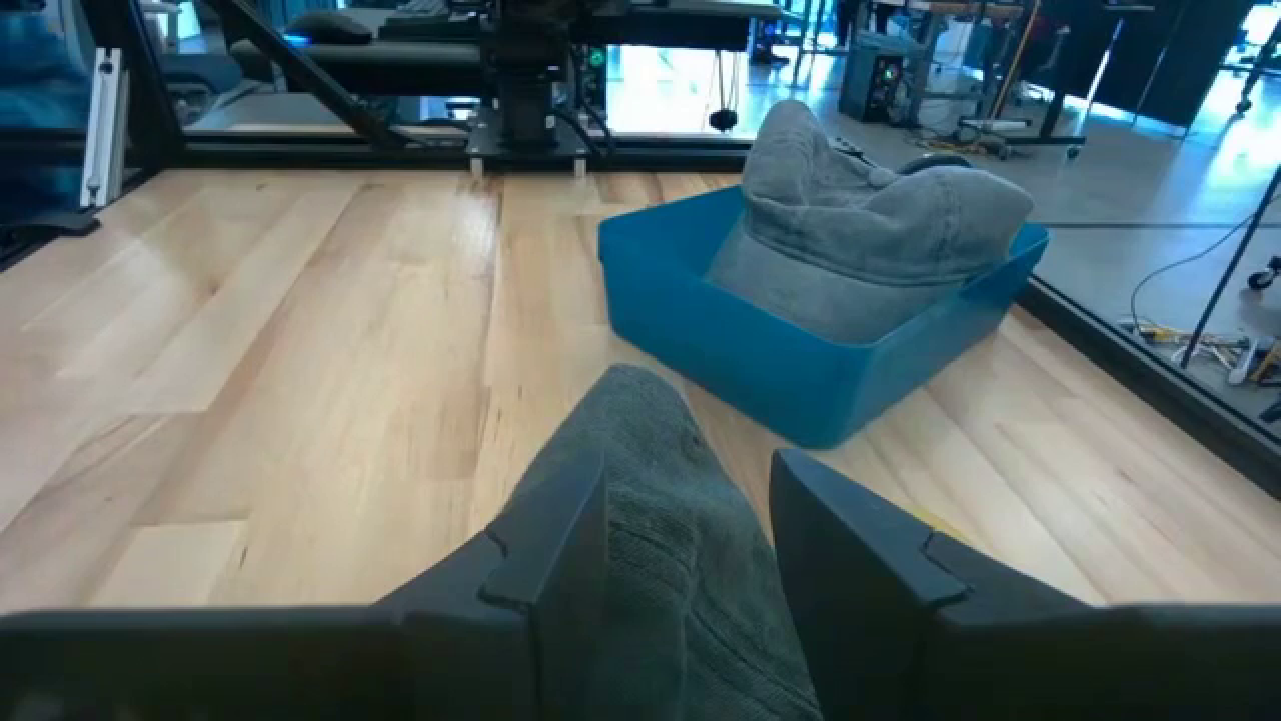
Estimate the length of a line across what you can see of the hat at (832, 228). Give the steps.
Physical size ≈ 14.3 cm
Edge pixels: (743, 195), (970, 279)
Apparent size = √((970 − 743)² + (279 − 195)²) = 242 px
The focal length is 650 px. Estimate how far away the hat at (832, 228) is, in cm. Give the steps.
Distance from the camera = focal length × physical size ÷ apparent size = 650 × 14.3 ÷ 242 = 38.4 cm
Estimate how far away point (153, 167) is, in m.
0.64
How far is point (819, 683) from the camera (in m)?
0.09
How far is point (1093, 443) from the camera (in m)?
0.35
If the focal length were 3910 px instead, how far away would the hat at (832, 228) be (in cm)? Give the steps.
Distance from the camera = focal length × physical size ÷ apparent size = 3910 × 14.3 ÷ 242 = 231.0 cm
